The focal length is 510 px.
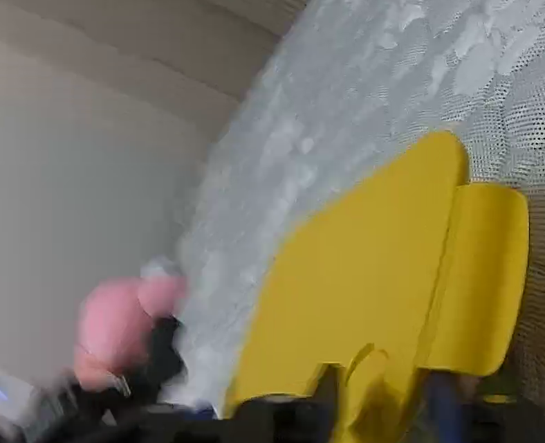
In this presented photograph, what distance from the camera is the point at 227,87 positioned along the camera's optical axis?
204.7 centimetres

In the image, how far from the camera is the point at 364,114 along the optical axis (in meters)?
0.504

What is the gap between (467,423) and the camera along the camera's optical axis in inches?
3.43

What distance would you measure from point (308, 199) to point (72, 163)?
1.323 meters

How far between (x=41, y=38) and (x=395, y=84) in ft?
5.962

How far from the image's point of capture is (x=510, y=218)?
0.147m

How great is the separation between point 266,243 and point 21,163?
128.1cm

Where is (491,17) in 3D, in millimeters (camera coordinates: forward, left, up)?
(328, -150, 150)

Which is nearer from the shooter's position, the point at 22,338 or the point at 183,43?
the point at 22,338

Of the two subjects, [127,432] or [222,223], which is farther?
[222,223]

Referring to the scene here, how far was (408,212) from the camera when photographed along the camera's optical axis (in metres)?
0.188

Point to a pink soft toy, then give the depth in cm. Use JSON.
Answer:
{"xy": [114, 322], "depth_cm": 122.6}

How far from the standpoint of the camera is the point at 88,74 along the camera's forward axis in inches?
72.18

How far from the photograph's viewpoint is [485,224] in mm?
147

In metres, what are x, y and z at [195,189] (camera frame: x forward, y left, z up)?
(1.803, 0.273, 0.113)

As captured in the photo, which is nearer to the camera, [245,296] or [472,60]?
[472,60]

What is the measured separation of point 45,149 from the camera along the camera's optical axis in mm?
1647

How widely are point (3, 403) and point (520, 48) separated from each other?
4.822ft
